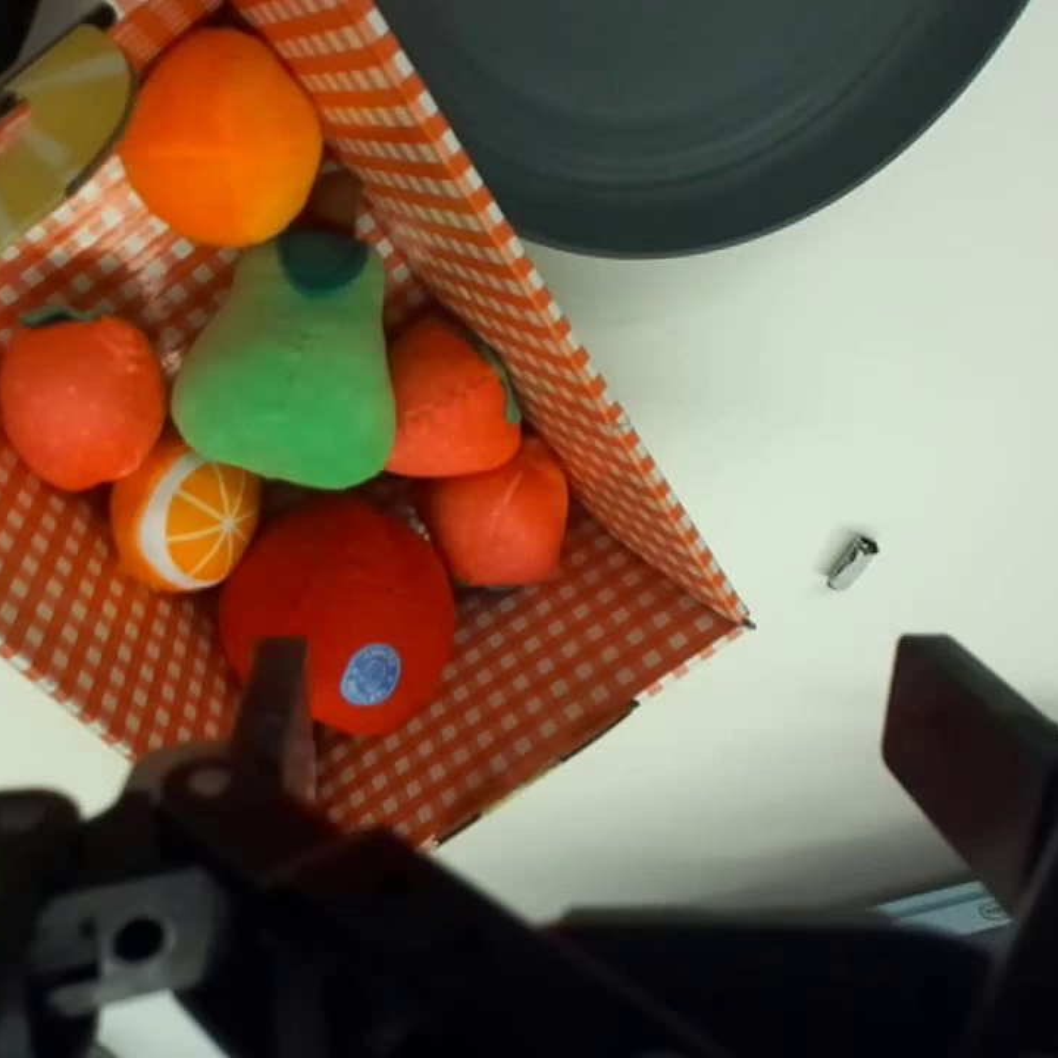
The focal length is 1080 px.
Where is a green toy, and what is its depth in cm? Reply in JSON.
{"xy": [282, 401], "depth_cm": 30.2}
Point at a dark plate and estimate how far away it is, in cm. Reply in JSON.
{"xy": [667, 122], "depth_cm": 35.6}
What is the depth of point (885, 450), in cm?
45.1
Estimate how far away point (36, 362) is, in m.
0.32
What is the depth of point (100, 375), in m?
0.32
